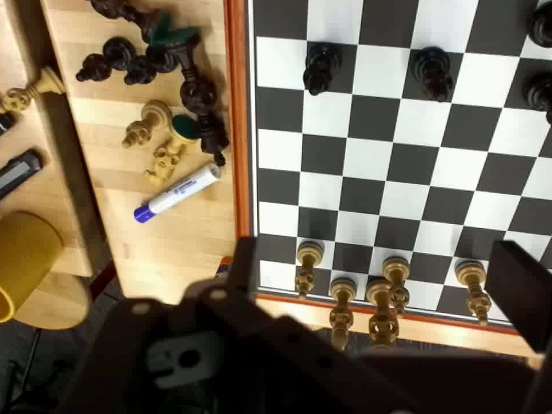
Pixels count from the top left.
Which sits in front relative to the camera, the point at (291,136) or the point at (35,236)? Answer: The point at (291,136) is nearer the lens.
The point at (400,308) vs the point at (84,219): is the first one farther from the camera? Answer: no
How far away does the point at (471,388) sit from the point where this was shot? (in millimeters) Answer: Close to 83 mm.
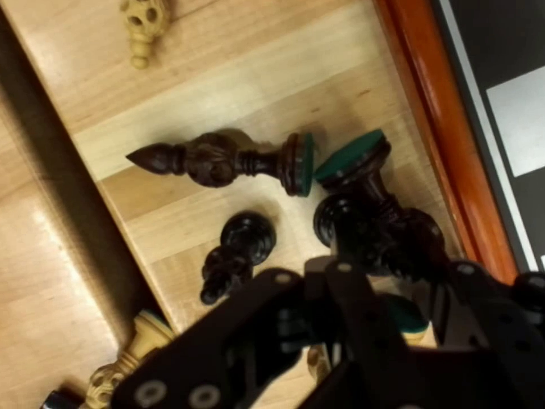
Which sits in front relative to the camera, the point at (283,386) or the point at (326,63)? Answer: The point at (326,63) is nearer the lens.
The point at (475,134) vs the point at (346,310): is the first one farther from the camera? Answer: yes
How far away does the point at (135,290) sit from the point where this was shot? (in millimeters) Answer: Close to 266 mm.
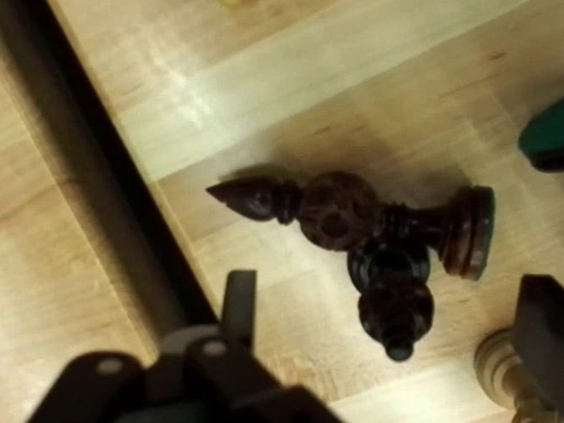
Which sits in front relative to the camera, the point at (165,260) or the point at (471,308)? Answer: The point at (471,308) is nearer the lens.
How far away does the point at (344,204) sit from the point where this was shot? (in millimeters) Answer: Close to 193 mm.
